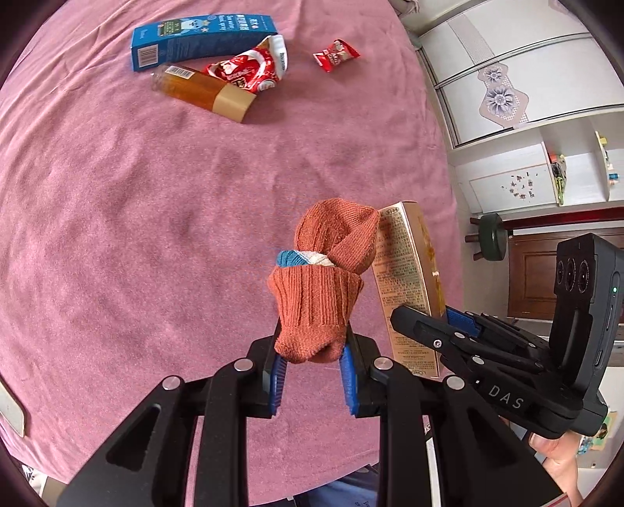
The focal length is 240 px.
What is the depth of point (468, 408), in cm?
5.2
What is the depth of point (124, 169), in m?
0.158
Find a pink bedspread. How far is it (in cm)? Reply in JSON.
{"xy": [148, 215], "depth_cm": 17.2}
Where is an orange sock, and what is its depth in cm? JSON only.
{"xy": [315, 298], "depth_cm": 9.4}
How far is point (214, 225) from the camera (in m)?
0.202
